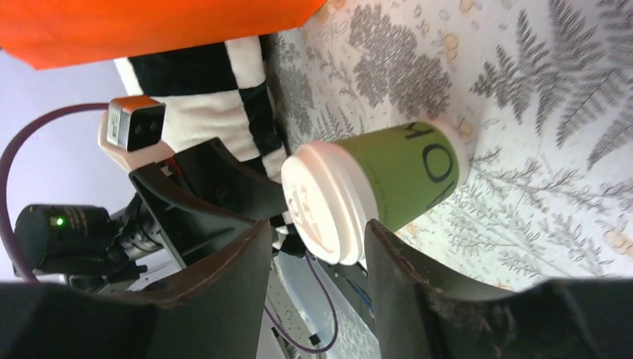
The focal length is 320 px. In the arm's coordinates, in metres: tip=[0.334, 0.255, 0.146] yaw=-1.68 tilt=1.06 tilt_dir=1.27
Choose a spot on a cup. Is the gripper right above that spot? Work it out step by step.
Cup: pixel (381, 175)
Where the gripper would land: (513, 138)
Gap right in the image ≈ -0.026 m
Gap up in the image ≈ -0.014 m
Image right, in the arm's axes = (cos(yaw), sin(yaw)) = (cos(-1.68), sin(-1.68)) = (-0.109, -0.994)
Image up, in the arm's axes = (-sin(yaw), cos(yaw)) = (0.994, -0.109)
Move = gap right × image right + gap up × image up = -0.026 × (-0.109, -0.994) + (-0.014) × (0.994, -0.109) = (-0.011, 0.027) m
New position = tip + move = (0.334, 0.255) + (-0.011, 0.027) = (0.323, 0.282) m
Length of the move = √((-0.011)² + 0.027²) = 0.029 m
Lined up (within 0.02 m)? 0.029 ≥ 0.02, so no
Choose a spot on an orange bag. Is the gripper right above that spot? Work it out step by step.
Orange bag: pixel (58, 33)
Where the gripper would land: (513, 138)
Gap right in the image ≈ -0.213 m
Gap up in the image ≈ 0.046 m
Image right, in the arm's axes = (cos(yaw), sin(yaw)) = (cos(-1.68), sin(-1.68)) = (-0.109, -0.994)
Image up, in the arm's axes = (-sin(yaw), cos(yaw)) = (0.994, -0.109)
Move = gap right × image right + gap up × image up = -0.213 × (-0.109, -0.994) + 0.046 × (0.994, -0.109) = (0.069, 0.207) m
New position = tip + move = (0.334, 0.255) + (0.069, 0.207) = (0.403, 0.462) m
Length of the move = √(0.069² + 0.207²) = 0.218 m
Lined up (within 0.02 m)? 0.218 ≥ 0.02, so no
